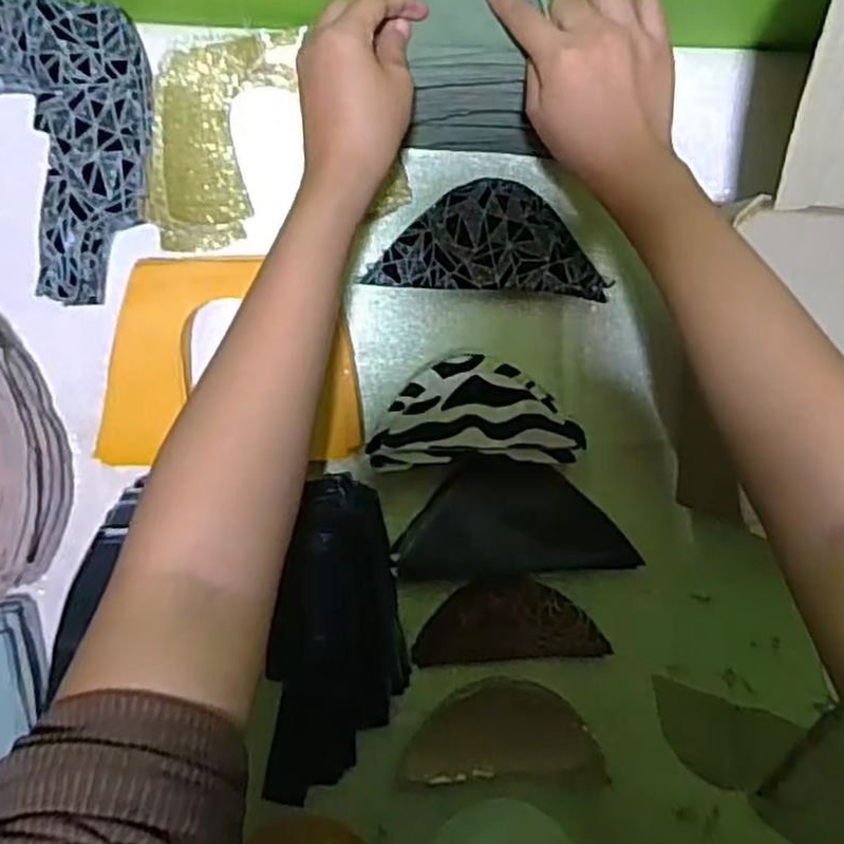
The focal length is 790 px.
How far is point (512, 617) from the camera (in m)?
0.49
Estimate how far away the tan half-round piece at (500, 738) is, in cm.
49.8
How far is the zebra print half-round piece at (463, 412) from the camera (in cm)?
45.3
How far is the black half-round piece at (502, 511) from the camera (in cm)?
49.1
